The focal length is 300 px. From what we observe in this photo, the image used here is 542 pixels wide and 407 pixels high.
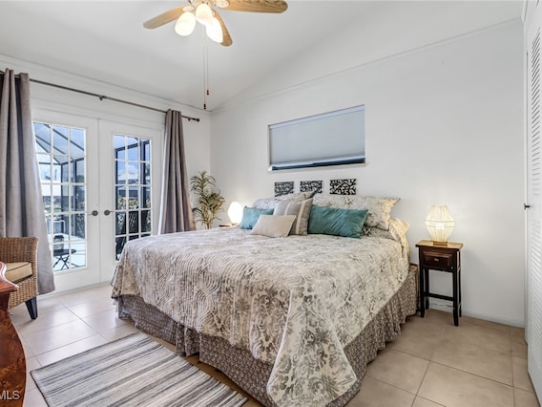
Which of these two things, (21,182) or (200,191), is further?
(200,191)

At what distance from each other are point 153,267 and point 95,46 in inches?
98.0

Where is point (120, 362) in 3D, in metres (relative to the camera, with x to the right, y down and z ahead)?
(-1.01, 1.07, 1.97)

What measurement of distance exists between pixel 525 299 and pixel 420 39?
2.49 m

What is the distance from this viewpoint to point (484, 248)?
2738 millimetres

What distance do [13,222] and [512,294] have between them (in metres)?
4.64

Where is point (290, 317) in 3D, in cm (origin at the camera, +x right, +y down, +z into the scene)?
(9, 52, 137)

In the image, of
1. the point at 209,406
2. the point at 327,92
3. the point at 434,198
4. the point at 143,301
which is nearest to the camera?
the point at 209,406

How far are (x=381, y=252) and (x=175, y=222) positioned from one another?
2937 mm

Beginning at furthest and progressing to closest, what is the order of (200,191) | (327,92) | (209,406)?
(200,191)
(327,92)
(209,406)

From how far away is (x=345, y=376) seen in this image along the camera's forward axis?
1400mm

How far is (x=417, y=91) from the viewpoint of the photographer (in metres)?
3.04

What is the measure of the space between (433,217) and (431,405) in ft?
5.06

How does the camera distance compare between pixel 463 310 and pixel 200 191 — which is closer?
pixel 463 310

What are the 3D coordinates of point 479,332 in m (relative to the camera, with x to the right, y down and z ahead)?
(1.69, 1.04, 2.49)

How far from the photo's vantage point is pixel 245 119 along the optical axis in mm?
4523

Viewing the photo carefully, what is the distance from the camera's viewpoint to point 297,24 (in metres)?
3.26

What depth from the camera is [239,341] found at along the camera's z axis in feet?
5.32

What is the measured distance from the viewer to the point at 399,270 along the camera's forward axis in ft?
8.26

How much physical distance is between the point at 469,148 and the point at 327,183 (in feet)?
4.74

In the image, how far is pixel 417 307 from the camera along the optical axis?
114 inches

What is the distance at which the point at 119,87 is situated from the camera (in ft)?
12.5

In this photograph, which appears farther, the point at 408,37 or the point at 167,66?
the point at 167,66
